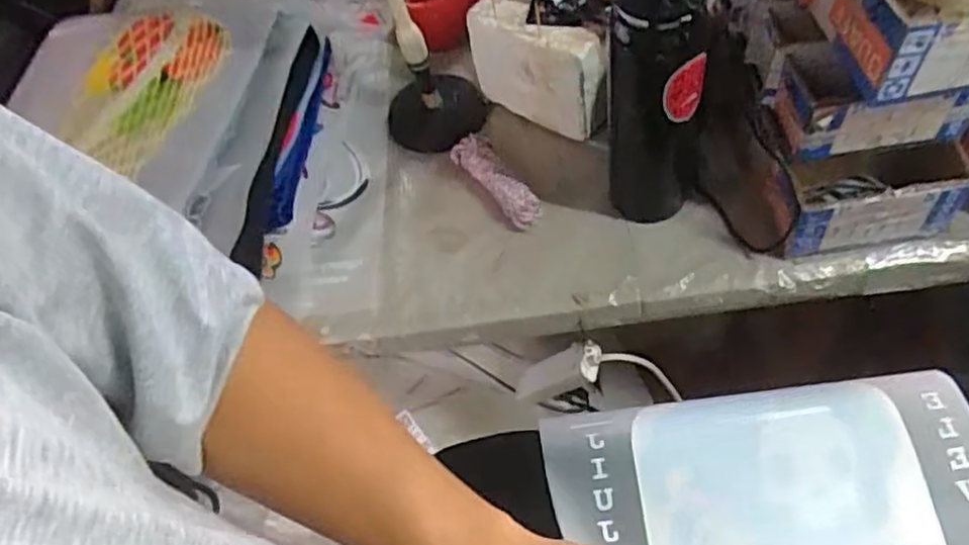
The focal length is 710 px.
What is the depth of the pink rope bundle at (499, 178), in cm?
72.6
